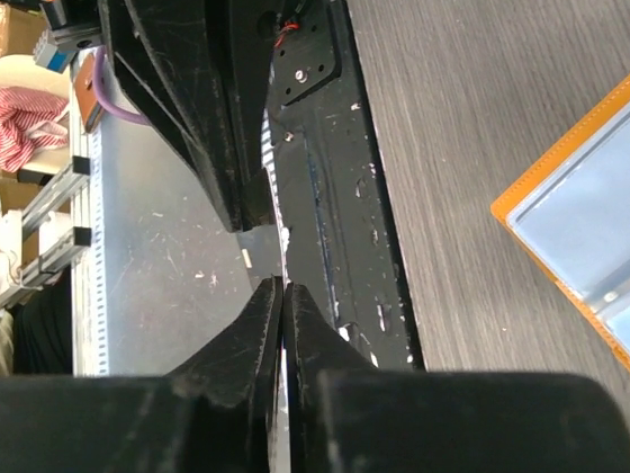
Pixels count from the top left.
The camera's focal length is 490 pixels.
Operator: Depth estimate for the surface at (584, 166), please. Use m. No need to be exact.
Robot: 0.26
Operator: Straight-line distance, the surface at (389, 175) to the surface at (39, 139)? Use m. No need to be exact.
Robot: 1.51
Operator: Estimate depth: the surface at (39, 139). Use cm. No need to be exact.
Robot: 151
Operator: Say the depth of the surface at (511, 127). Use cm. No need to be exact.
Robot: 30
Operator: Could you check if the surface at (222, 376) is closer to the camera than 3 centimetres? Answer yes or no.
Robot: no
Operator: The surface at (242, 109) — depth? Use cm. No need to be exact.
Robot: 16
